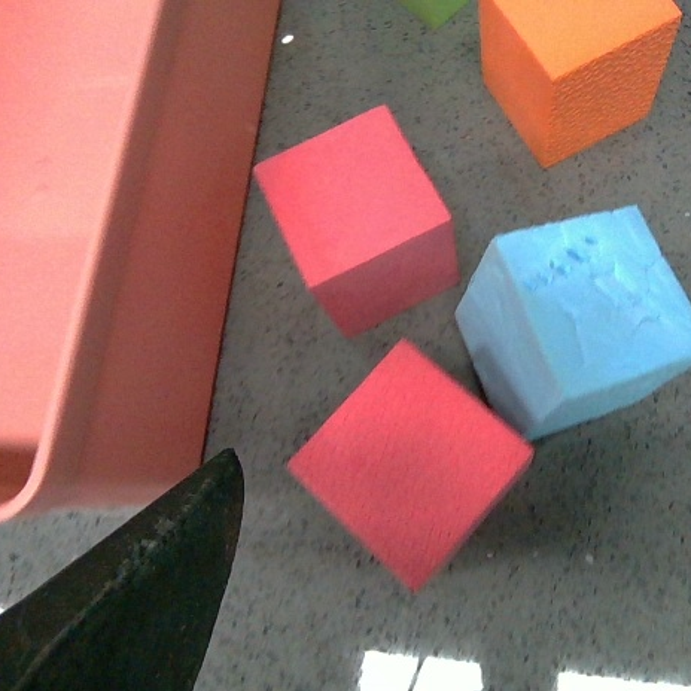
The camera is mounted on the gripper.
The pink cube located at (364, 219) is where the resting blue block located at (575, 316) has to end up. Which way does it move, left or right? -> left
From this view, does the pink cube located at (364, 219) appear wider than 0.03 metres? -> yep
